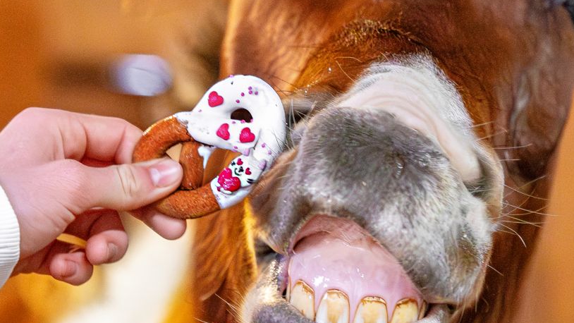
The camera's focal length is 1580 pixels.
What's the camera's distance to the glazed pretzel treat?

0.717 metres

